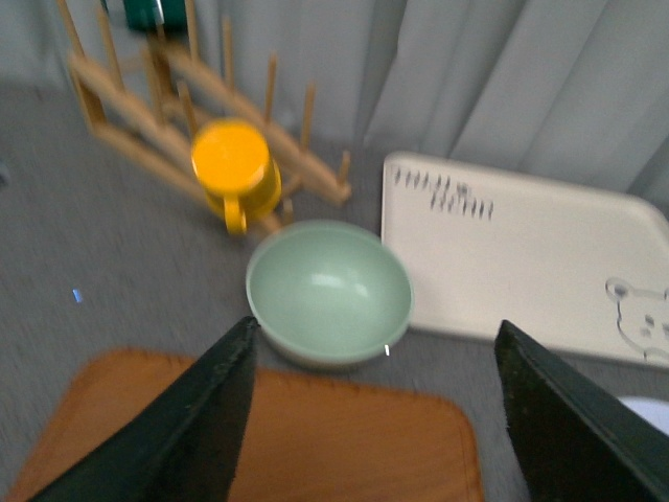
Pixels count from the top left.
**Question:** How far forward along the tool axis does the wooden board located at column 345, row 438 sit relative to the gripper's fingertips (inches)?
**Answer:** 5 inches or so.

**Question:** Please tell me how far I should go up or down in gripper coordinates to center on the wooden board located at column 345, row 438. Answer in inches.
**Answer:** Move 8 inches down.

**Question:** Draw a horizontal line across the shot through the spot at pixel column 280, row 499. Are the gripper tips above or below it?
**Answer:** The gripper tips appear above the spot at pixel column 280, row 499 in the shot.

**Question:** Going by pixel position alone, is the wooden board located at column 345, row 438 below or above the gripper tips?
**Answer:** The wooden board located at column 345, row 438 appears below the gripper tips in the image.

